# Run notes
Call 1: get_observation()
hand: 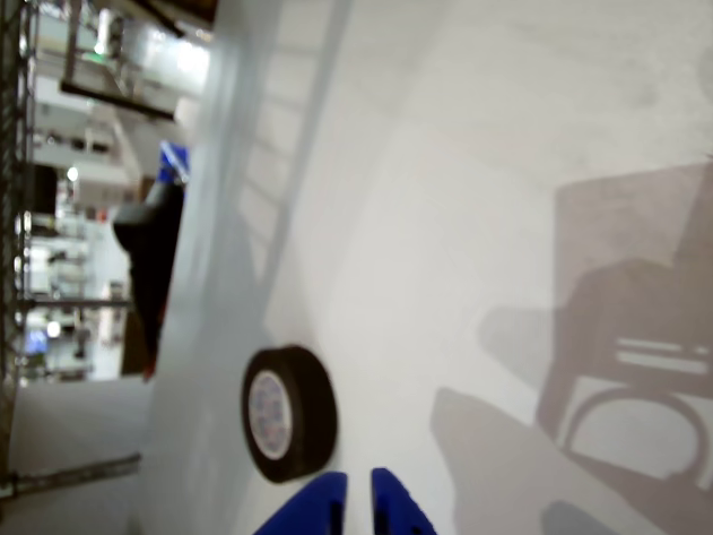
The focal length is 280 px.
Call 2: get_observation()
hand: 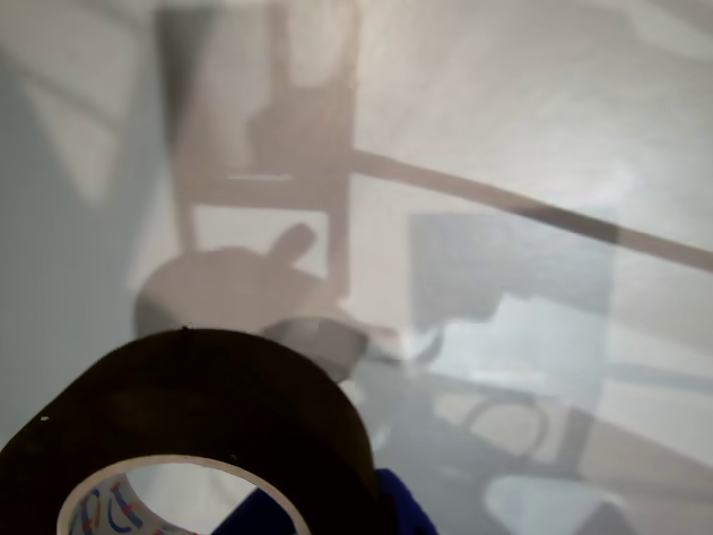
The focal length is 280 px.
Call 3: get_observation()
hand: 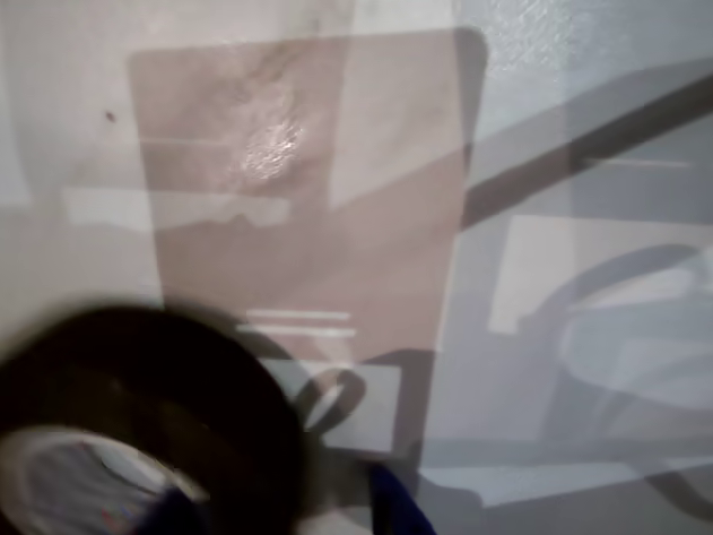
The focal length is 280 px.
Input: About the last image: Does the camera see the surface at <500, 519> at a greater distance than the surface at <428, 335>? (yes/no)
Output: yes
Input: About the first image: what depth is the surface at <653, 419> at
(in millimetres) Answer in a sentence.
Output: The camera is 92mm from the surface at <653, 419>.
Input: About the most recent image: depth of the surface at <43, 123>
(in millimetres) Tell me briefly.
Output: About 68mm.
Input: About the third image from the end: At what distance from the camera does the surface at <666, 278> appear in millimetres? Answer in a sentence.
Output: The depth is 90mm.
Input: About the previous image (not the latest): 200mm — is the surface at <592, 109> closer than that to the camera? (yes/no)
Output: yes
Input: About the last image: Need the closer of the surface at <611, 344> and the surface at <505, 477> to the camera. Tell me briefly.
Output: Should be the surface at <611, 344>.
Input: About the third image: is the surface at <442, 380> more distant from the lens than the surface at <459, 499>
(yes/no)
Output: no
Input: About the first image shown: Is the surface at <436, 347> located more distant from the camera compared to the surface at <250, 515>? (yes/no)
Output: no
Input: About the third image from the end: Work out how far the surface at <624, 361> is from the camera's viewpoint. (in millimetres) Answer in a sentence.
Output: It's about 98mm away.
